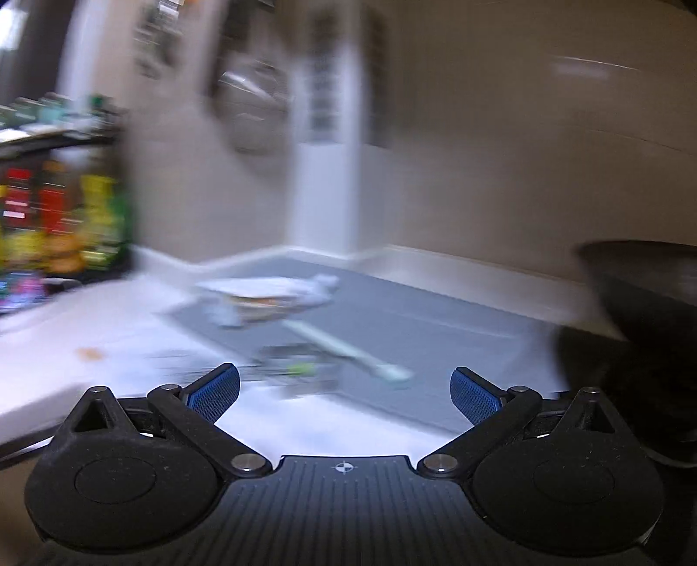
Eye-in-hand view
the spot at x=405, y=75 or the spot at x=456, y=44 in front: the spot at x=456, y=44
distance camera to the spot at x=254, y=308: 0.430 meters
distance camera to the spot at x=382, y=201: 0.623 meters
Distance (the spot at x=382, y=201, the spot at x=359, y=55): 0.292 meters
